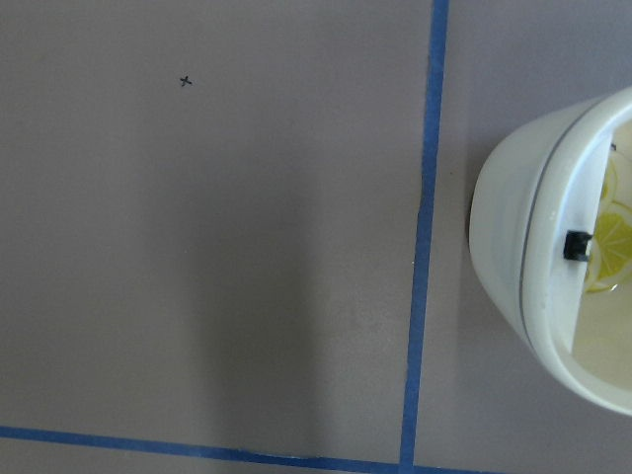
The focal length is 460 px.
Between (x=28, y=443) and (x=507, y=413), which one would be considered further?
(x=28, y=443)

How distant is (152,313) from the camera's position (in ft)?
1.119

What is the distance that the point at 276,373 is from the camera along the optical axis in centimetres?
34.0

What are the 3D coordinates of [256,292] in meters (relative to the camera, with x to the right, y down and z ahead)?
(-0.044, 0.042, 0.332)

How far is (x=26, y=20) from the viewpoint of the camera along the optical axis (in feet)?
1.028

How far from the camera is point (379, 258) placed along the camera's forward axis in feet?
1.049

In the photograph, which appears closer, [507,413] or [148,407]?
[507,413]

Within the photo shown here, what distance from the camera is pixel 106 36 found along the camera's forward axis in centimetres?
31.1

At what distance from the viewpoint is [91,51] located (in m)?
0.313

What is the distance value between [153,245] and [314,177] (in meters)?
0.128

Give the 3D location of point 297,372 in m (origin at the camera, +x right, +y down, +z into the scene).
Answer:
(-0.015, 0.102, 0.339)

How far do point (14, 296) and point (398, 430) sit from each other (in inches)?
12.14

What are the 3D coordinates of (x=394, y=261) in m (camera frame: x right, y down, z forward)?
(0.054, 0.018, 0.319)

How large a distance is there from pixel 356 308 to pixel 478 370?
9.8 centimetres

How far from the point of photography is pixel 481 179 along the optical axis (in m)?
0.284

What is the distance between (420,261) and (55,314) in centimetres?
27.6

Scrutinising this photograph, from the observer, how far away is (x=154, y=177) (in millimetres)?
324

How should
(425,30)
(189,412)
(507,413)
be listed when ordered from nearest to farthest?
1. (425,30)
2. (507,413)
3. (189,412)

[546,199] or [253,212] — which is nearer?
[546,199]

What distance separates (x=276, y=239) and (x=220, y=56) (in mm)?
129

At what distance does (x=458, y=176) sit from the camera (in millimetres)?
306

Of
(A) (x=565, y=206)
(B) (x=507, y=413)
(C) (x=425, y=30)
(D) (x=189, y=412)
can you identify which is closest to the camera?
(A) (x=565, y=206)

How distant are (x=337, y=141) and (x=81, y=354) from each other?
25.3cm
